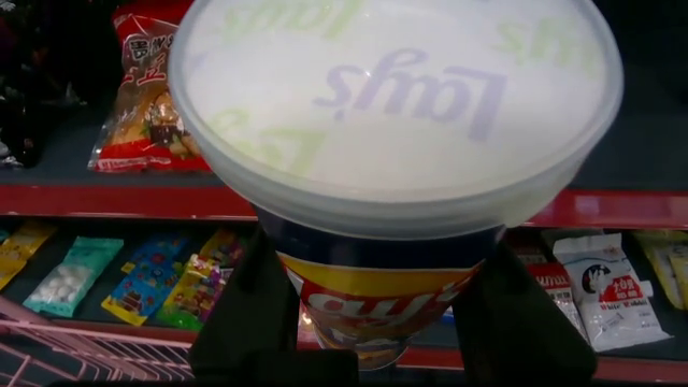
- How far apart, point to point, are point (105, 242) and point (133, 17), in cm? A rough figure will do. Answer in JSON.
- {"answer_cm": 63}
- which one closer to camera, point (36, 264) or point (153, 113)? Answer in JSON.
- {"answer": "point (153, 113)"}
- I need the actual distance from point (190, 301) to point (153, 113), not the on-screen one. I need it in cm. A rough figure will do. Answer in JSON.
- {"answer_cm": 48}
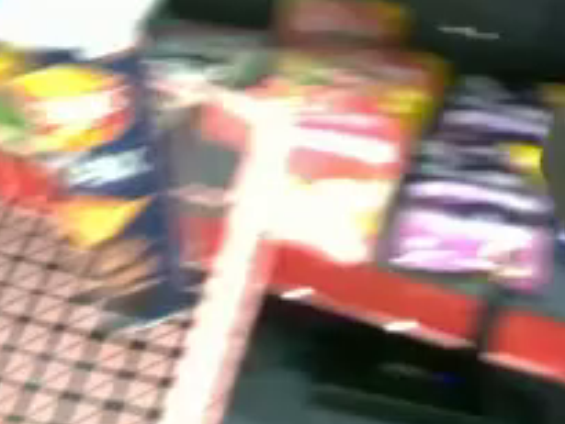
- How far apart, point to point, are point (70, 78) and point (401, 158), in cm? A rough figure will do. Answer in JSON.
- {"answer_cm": 40}
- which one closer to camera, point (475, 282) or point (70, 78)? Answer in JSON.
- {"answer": "point (70, 78)"}
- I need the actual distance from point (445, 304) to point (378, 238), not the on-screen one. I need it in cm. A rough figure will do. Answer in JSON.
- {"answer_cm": 7}
